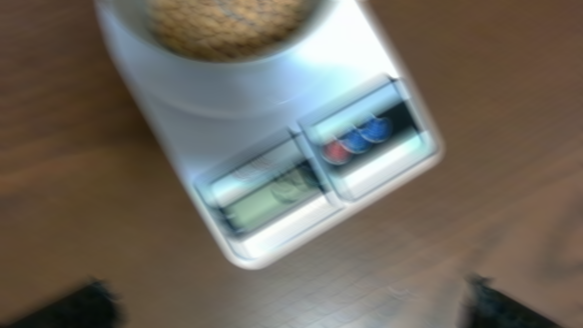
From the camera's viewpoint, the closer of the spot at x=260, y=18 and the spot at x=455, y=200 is the spot at x=260, y=18.
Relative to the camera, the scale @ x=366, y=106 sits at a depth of 237 mm.
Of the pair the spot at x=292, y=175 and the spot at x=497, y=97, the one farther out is the spot at x=497, y=97.
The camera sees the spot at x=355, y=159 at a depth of 237 mm.
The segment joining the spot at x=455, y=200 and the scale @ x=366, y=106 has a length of 93 mm.
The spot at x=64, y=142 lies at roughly 240 mm from the camera.
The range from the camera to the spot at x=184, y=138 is 224 mm.
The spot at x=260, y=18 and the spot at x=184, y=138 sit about 82 mm from each other.
